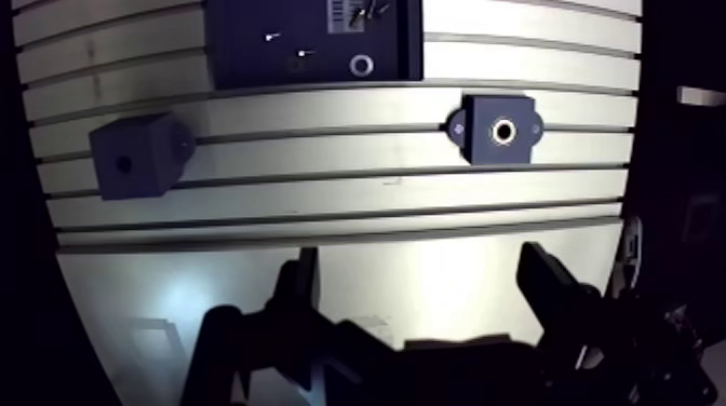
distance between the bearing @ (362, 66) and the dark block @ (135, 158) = 24.6 cm
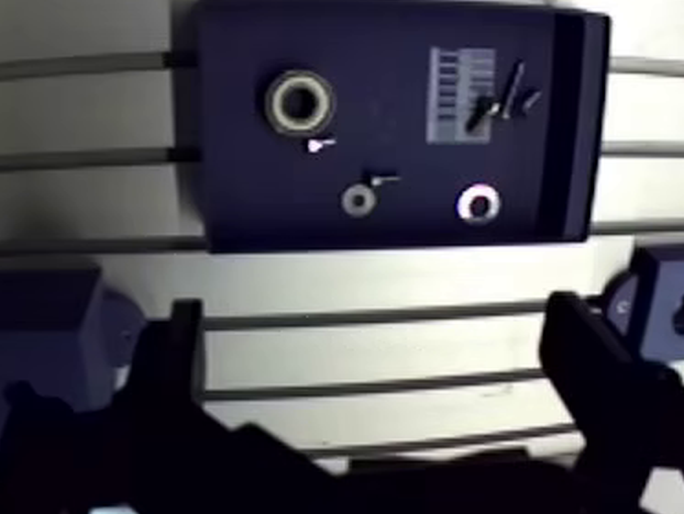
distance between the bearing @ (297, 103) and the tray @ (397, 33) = 6.2 cm
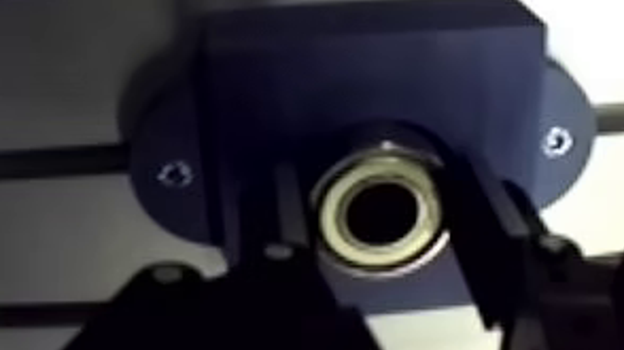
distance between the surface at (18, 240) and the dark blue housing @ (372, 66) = 11.0 cm
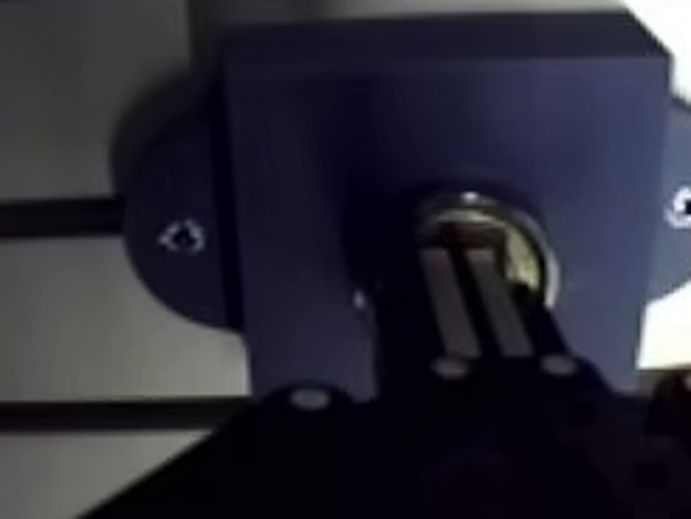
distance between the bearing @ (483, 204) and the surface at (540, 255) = 1.4 cm
